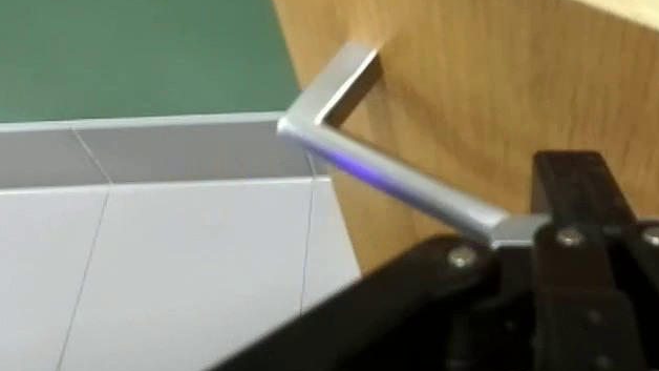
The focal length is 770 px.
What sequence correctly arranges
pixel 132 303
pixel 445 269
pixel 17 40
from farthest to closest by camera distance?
pixel 132 303 > pixel 17 40 > pixel 445 269

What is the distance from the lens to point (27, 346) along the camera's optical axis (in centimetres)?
120.7

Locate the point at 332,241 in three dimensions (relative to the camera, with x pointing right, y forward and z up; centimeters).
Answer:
(0.7, 122.6, -8.6)

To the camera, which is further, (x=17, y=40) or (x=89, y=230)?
(x=89, y=230)

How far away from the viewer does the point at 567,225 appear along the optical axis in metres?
0.13

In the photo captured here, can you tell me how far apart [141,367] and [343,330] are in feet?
3.66

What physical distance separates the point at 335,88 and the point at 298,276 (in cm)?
101.4

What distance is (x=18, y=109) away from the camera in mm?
1149

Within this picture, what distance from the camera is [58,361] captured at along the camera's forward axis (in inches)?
46.63

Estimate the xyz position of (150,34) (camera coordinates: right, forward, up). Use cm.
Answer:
(-22.1, 98.4, 19.0)

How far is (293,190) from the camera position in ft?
4.24

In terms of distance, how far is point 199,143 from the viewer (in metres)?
1.22

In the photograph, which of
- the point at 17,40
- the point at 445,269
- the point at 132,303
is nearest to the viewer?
the point at 445,269

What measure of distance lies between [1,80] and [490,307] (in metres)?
1.09

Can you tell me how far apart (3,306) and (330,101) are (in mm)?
1178

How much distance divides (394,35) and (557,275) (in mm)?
91

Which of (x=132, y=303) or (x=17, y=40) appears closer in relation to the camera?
(x=17, y=40)

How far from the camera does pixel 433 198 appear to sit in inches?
6.99

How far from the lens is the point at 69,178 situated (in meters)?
1.30

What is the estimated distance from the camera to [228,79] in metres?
1.06

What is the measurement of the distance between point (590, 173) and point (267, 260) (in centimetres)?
110.1

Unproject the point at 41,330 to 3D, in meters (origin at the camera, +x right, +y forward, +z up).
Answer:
(-0.417, 1.218, -0.209)
